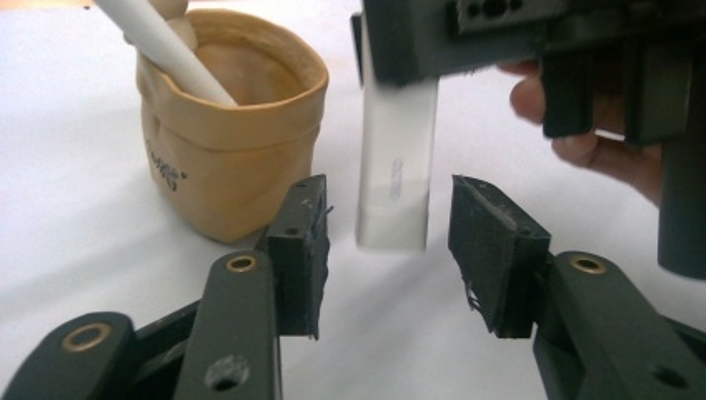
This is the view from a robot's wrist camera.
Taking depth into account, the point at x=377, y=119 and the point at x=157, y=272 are 4.6 in apart.
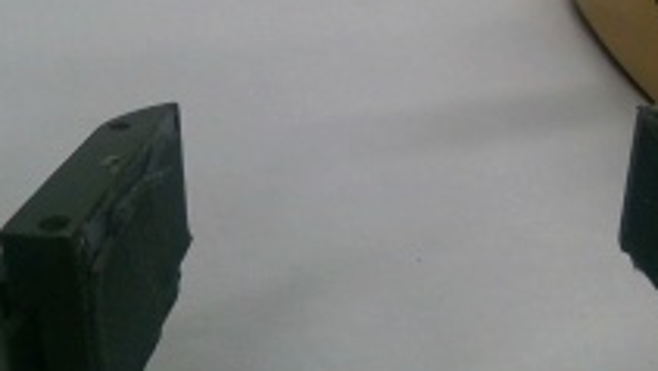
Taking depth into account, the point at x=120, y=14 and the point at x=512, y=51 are 4.5 in apart.
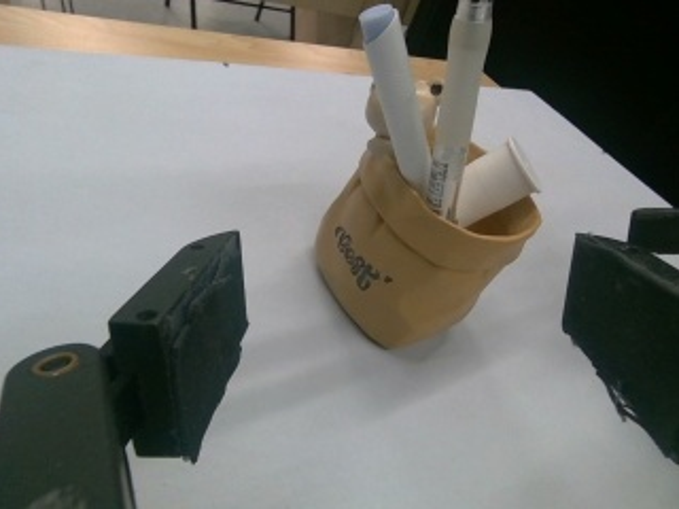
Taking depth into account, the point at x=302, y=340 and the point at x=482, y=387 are 3.5 in apart.
